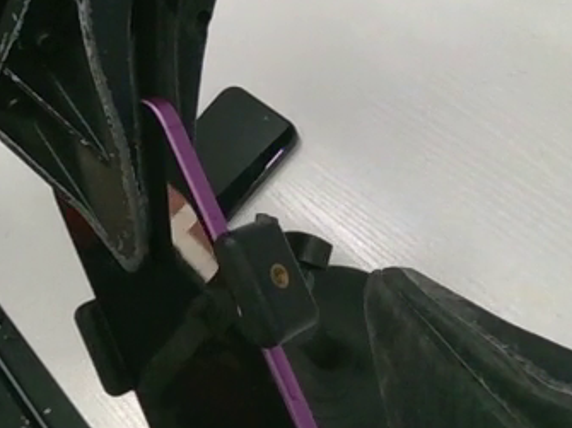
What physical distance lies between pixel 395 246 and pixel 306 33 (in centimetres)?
17.5

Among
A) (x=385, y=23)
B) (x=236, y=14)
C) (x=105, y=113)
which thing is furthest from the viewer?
(x=236, y=14)

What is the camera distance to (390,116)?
1.639ft

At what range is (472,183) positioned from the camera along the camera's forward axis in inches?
18.54

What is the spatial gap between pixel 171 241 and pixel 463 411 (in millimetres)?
141

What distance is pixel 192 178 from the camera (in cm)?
22.5

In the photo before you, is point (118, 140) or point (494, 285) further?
point (494, 285)

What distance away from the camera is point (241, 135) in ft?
1.68

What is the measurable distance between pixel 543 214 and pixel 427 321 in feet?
1.18

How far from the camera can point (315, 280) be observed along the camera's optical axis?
0.47m

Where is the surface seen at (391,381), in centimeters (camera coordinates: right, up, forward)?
(1.8, -3.0, 13.7)

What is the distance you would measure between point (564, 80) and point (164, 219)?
0.34 meters

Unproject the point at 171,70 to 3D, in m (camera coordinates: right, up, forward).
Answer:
(-0.037, 0.047, 0.235)

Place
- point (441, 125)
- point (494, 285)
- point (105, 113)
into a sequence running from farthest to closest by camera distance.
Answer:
point (441, 125), point (494, 285), point (105, 113)

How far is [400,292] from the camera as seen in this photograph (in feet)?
0.43

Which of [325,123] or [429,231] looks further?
[325,123]

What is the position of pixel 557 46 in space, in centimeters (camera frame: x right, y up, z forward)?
(17.0, 10.7, 48.9)

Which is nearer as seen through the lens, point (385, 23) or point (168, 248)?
point (168, 248)

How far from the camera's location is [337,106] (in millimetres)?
510

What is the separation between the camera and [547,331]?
17.00 inches

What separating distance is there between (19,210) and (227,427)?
36.8 cm

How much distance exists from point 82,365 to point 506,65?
0.34m

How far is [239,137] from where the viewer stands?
20.09 inches
